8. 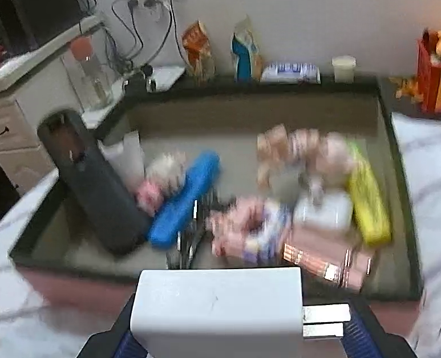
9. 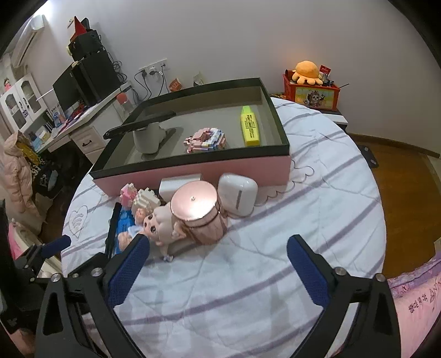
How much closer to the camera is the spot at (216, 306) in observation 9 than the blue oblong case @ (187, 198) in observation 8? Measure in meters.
0.165 m
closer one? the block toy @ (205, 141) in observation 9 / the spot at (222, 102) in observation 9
The block toy @ (205, 141) in observation 9
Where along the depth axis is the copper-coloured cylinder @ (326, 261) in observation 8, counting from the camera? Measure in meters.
0.186 m
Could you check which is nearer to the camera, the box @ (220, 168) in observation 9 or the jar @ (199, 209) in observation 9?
The jar
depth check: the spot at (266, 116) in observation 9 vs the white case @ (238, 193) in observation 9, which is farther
The spot at (266, 116) in observation 9
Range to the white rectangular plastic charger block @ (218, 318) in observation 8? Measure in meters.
0.089 m
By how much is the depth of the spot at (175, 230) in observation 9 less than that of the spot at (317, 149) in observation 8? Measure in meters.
0.088 m
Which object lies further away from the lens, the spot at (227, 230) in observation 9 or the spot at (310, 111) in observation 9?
The spot at (310, 111) in observation 9
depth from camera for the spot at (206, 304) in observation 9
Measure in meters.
0.131 m
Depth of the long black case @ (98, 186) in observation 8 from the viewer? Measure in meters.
0.285 m
